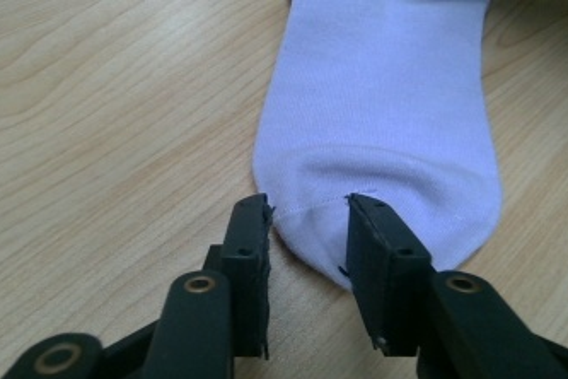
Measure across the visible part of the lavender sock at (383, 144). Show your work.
Real span ~ 8.5 cm
Edge pixels: (256, 144), (492, 144)
Span in pixels = 492 - 256 = 236 px
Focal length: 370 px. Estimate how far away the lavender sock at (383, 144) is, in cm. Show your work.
Distance = focal length * real span / span in pixels = 370 * 8.5 / 236 = 13.3 cm
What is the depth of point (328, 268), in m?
0.100
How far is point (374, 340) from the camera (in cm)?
7.9
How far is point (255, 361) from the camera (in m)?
0.099
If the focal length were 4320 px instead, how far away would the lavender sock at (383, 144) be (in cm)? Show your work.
Distance = focal length * real span / span in pixels = 4320 * 8.5 / 236 = 155.6 cm
